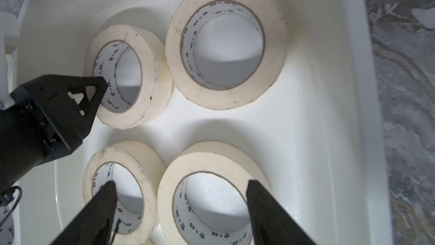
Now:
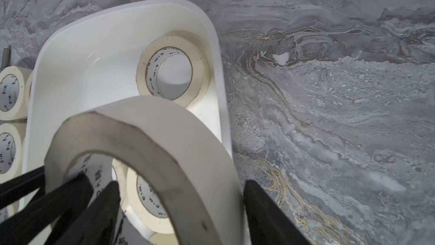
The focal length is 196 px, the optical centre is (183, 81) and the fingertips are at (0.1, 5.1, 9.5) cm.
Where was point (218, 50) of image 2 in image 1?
out of view
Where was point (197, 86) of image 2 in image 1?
[274, 66]
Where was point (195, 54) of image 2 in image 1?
[269, 9]
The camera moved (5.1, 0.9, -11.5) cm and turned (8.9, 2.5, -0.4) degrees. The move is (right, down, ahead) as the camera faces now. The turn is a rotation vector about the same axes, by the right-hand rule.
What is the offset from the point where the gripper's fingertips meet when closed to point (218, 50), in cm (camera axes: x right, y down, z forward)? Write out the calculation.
Match in image 1: out of view, so can't triangulate
Depth by eye ≈ 23.1 cm
Right of the camera ≈ 4.1 cm
Down from the camera ≈ -3.4 cm
Offset = (right, down, depth) - fingertips = (4.1, -3.4, 23.1) - (0.1, 5.1, 9.5) = (4.0, -8.5, 13.6) cm
Between the fingers? no
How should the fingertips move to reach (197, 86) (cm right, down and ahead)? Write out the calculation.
Match in image 1: (274, 66)
Lens distortion: small
Corrected for the turn = (274, 66) rotated by (-8.9, -2.5, 0.4) degrees = (264, 97)
Shift in x = 264 - 197 = 67 px
Pixels from centre = 264 - 183 = 81 px
Depth = (focal length × move right - pixels from centre × move ahead) / shift = (196 × 5.1 - 81 × (-11.5)) / 67 = (999.6 - (-931.5)) / 67 = 1931.1 / 67 = 28.8 cm
Right of the camera = (x - centre x) × depth / focal length = (197 - 183) × 28.8 / 196 = 2.1 cm
Down from the camera = (y - centre y) × depth / focal length = (86 - 81) × 28.8 / 196 = 0.7 cm
Offset = (right, down, depth) - fingertips = (2.1, 0.7, 28.8) - (0.1, 5.1, 9.5) = (2.0, -4.4, 19.3) cm
Between the fingers? no
